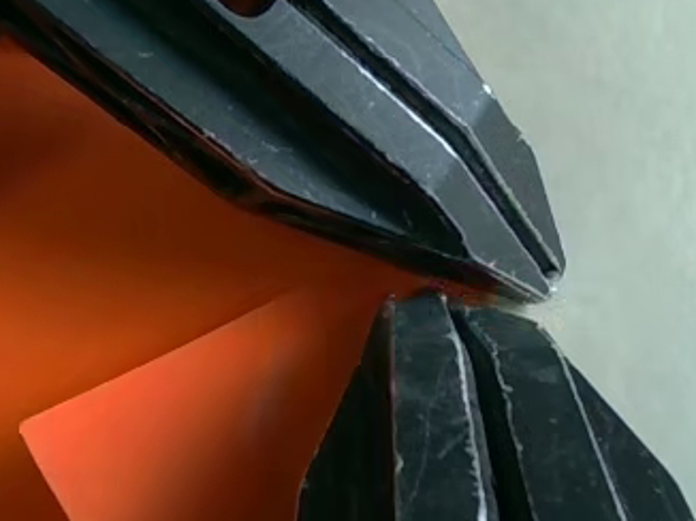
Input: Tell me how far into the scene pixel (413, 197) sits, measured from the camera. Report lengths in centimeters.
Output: ~9.4 centimeters
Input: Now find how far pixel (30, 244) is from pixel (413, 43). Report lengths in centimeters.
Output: ~5.6 centimeters
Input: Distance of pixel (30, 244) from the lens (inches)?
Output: ~4.3 inches
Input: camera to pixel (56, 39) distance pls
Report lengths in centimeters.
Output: ~8.7 centimeters
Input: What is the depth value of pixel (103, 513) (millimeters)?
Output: ~91 millimeters
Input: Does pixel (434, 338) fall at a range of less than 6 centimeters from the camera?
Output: no
